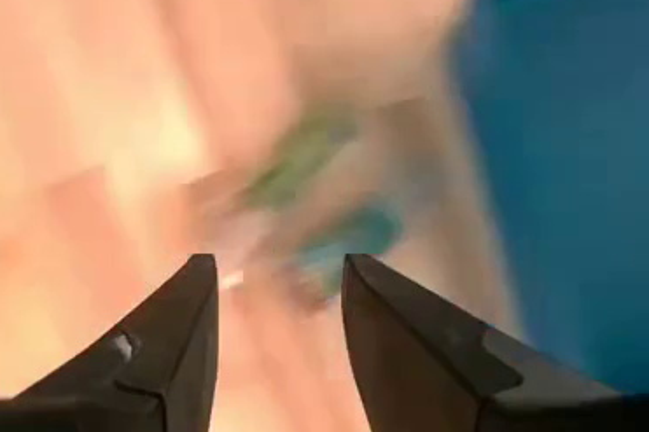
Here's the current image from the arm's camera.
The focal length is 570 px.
Tell me the distance from the viewpoint to the blue bin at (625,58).
A) 96.4cm
B) 21.4cm
C) 204.5cm
D) 45.5cm
Answer: B
Left or right: which way must the jaws travel to line up with the blue bin?
A) left
B) right
Answer: B
In the robot's wrist image, does the tool tip move up or down to aim at the blue bin?
A) up
B) down
Answer: A
